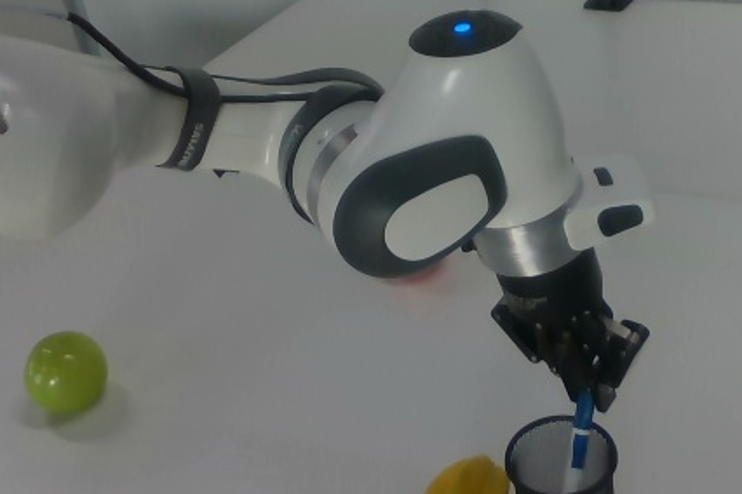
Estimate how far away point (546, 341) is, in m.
0.82
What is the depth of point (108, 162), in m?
0.56
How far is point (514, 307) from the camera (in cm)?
77.1
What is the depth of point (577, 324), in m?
0.79
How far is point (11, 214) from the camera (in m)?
0.52
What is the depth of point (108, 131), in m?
0.55
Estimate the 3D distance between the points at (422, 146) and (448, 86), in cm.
4.0
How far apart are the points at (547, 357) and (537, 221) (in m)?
0.18
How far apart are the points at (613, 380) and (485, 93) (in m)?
0.28
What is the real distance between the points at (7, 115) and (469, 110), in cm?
26.0
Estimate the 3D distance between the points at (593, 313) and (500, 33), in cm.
23.6
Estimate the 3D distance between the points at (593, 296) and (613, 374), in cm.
7.5
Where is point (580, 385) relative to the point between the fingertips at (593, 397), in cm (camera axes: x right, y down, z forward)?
-1.0, -0.9, 0.4
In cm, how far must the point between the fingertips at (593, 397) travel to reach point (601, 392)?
3.0
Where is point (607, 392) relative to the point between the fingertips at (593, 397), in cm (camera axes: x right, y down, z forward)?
0.7, -1.0, -3.3
